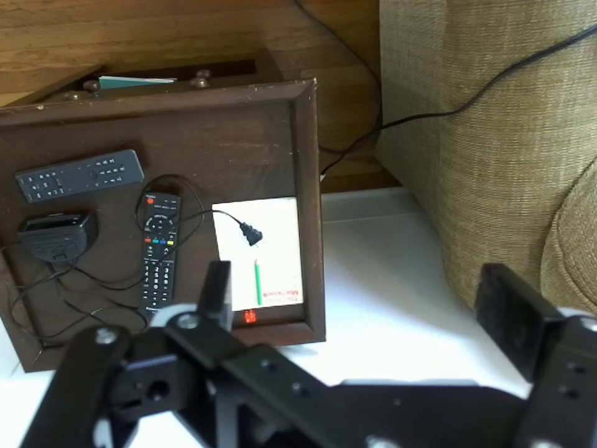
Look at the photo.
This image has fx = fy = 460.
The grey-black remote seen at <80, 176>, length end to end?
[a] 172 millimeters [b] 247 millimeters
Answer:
[a]
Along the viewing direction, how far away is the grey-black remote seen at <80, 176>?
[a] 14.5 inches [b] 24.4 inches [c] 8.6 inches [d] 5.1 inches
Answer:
[b]
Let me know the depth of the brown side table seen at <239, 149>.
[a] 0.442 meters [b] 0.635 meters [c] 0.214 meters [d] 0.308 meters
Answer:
[b]
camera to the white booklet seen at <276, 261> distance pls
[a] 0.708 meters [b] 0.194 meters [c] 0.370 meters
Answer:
[a]
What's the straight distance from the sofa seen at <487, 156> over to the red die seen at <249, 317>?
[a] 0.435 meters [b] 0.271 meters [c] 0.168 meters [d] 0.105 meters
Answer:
[a]
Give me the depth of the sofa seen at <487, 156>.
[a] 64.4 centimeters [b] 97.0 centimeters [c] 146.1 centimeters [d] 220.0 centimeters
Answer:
[a]
